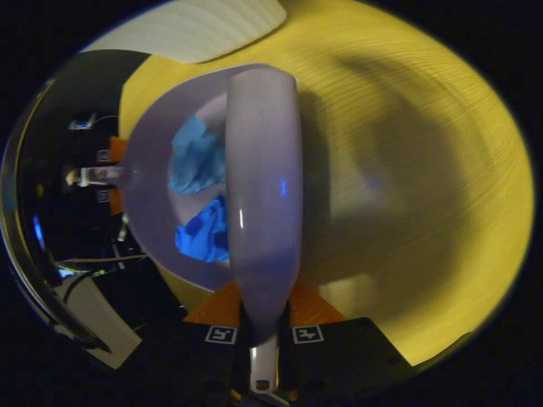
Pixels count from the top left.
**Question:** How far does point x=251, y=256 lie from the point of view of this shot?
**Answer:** 8.5 cm

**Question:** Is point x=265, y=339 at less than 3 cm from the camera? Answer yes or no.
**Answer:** no

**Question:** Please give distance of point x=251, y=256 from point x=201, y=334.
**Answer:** 5.8 cm

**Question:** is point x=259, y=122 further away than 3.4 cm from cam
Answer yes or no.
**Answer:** yes

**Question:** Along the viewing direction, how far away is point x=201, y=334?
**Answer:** 5.3 cm

